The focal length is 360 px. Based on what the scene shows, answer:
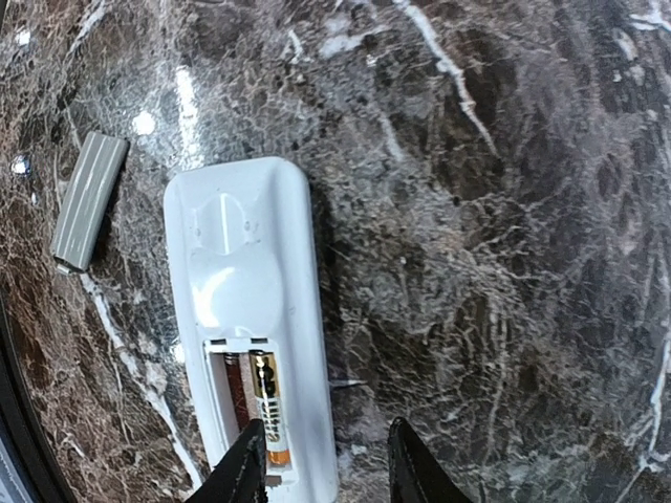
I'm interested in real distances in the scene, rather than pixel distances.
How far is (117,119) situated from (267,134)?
0.067m

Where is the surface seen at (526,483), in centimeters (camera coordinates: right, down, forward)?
(9.3, 10.7, 12.4)

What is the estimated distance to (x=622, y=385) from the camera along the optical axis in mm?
117

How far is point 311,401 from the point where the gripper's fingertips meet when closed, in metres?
0.017

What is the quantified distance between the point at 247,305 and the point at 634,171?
0.533ft

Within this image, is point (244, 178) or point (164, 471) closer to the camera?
point (244, 178)

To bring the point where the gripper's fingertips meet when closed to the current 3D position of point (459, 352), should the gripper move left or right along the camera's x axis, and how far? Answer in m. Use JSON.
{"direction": "right", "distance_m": 0.049}

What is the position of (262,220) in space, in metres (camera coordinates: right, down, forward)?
(-0.019, -0.009, 0.105)

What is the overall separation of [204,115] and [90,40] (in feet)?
0.270

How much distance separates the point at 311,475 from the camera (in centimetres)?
11.1

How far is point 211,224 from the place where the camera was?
10.5cm

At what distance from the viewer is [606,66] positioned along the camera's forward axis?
4.24 inches

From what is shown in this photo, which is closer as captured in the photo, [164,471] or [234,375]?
[234,375]

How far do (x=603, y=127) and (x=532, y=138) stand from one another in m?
0.038

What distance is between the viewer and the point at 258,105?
121mm

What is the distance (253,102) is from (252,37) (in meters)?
0.028

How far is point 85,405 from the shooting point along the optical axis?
0.137m

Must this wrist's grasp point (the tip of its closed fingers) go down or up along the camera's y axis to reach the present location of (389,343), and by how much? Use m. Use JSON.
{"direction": "up", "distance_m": 0.020}

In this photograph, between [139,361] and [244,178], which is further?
[139,361]

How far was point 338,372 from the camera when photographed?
126 millimetres

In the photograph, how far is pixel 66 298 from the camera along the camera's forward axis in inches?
5.25

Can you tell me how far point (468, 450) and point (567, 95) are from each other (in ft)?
0.489

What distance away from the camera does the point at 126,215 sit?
128 millimetres

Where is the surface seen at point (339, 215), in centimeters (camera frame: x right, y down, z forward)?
(0.5, -1.3, 12.2)

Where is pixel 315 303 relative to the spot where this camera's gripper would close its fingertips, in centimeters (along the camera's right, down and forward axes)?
(-0.4, -3.6, 1.7)
